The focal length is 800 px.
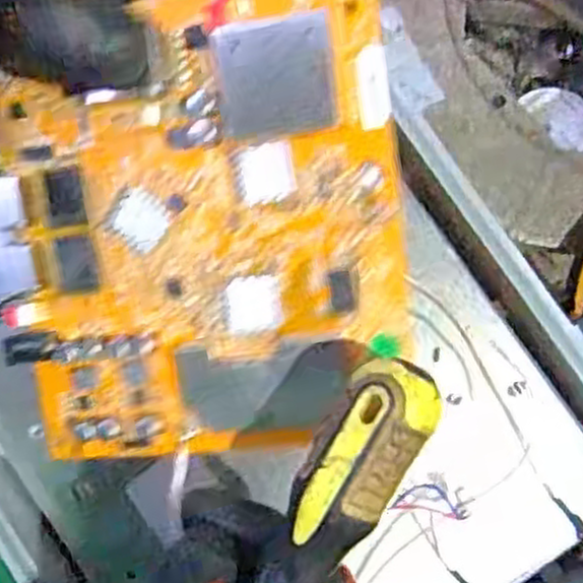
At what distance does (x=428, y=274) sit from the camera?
12.40 inches

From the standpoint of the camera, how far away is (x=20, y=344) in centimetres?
24.9

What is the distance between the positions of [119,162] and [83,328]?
0.053 m

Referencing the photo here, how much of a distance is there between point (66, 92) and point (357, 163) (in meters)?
0.089

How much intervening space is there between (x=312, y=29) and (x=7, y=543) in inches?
8.09

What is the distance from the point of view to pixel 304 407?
238 mm

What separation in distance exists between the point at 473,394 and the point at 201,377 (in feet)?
0.392

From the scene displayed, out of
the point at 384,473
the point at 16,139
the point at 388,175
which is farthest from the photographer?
the point at 16,139

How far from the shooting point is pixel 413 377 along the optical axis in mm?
197

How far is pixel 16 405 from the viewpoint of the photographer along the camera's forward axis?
32.2cm

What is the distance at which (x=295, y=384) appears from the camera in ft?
0.778

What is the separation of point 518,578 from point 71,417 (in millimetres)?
178

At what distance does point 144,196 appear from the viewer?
24.1 centimetres

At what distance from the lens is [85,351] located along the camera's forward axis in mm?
246

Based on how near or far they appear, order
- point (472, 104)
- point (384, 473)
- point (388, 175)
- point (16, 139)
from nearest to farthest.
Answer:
point (384, 473), point (388, 175), point (16, 139), point (472, 104)

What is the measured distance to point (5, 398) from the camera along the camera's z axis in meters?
0.321

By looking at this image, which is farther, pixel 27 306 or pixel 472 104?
pixel 472 104

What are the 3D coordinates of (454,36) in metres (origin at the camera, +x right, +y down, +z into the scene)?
(0.117, -0.182, 0.575)

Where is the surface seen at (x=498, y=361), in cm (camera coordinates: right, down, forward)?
(8.2, 2.8, 31.2)

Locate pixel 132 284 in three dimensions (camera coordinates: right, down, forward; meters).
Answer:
(-0.048, -0.002, 0.246)

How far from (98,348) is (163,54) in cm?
8.9

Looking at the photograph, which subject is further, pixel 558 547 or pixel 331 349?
pixel 558 547

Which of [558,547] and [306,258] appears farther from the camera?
[558,547]
